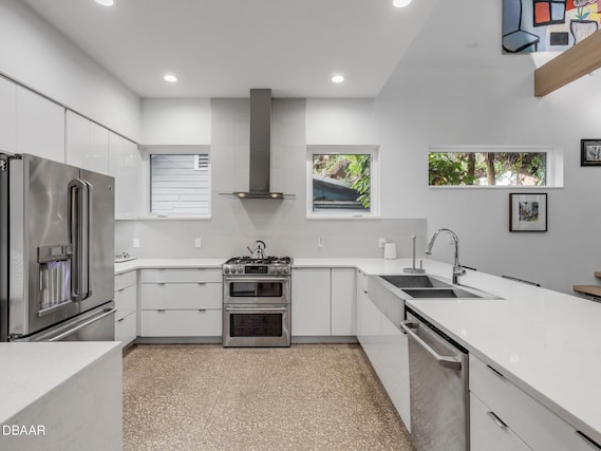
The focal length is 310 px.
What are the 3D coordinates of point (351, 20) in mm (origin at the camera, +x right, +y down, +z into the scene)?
(359, -1457, 2222)

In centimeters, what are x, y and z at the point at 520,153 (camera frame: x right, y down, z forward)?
(259, -85, 370)

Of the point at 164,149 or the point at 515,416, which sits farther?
the point at 164,149

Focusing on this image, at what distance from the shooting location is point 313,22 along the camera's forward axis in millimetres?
2241

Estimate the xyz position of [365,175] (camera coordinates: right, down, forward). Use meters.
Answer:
(0.80, -0.61, 3.82)

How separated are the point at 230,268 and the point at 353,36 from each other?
7.62ft

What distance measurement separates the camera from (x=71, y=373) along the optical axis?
0.80 meters

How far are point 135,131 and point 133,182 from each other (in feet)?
1.87

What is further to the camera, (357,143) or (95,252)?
(357,143)

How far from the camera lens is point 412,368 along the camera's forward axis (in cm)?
160

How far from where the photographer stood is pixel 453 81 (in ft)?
11.8

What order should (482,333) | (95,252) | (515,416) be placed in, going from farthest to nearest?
(95,252) → (482,333) → (515,416)

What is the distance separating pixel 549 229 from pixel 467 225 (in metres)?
0.92

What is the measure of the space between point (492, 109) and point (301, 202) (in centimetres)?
243

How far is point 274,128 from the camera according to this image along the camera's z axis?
3.66 m

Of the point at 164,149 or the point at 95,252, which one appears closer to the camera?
the point at 95,252

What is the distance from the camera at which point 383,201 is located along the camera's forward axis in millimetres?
3650

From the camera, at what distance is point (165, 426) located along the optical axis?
1.95 meters

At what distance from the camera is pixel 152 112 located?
3635 mm

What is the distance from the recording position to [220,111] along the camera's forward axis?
12.0ft

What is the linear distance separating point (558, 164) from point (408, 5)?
284 centimetres

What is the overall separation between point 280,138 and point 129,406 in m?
2.89

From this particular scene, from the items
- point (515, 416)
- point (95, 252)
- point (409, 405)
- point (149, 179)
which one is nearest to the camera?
point (515, 416)
